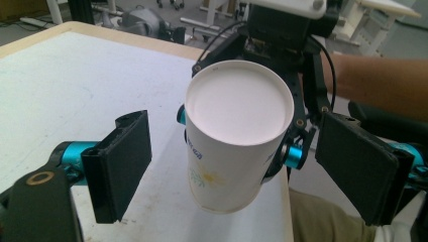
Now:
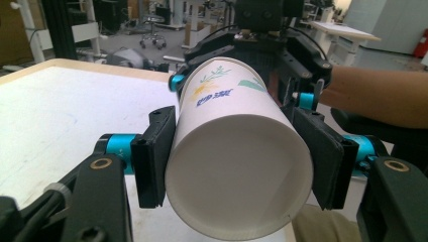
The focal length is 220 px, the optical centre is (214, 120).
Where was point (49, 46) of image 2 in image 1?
[65, 1]
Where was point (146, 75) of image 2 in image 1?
[162, 46]
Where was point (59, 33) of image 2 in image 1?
out of view
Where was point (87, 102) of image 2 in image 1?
[102, 75]
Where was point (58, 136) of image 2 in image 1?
[75, 111]
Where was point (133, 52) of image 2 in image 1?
[150, 13]
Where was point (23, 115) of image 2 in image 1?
[42, 86]
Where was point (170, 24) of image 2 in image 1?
out of view
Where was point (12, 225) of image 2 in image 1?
on the gripper
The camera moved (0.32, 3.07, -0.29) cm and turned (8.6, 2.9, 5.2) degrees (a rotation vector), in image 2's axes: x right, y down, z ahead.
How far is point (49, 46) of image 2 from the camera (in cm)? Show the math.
Match in image 1: (65, 1)
Lens distortion: small
Corrected for the turn = (65, 1) rotated by (-8.6, -2.9, -5.2) degrees = (50, 51)
Disparity in y = 51 - 46 = 5 px, too small to triangulate
Depth by eye ≈ 190.1 cm
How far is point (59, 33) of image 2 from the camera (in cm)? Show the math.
Match in image 1: out of view, so can't triangulate
Depth by eye ≈ 114.6 cm
